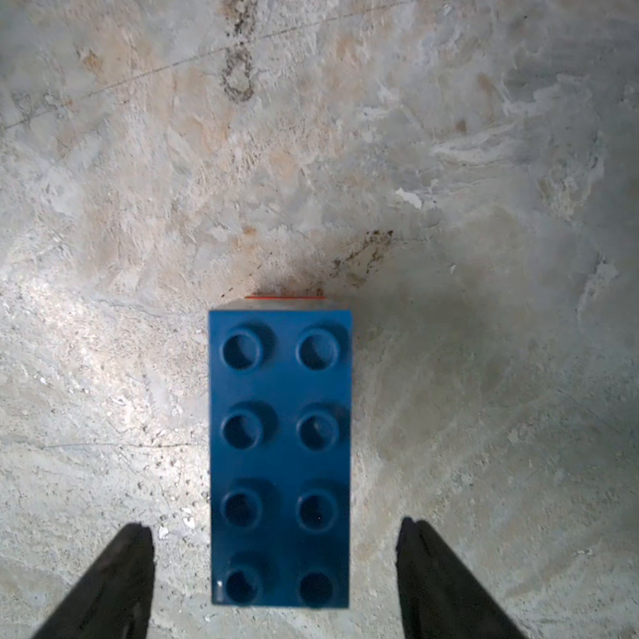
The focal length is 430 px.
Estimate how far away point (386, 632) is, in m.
0.183
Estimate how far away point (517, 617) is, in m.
0.180
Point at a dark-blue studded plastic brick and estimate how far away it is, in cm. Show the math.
Position in the image: (278, 355)
Edge pixels: (210, 458), (349, 458)
Size in the image = 349 - 210 = 139 px
Actual size ≈ 3.3 cm
Depth = focal length * actual size / size in the image = 430 * 3.3 / 139 = 10.2 cm
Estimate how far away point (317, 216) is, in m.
0.172
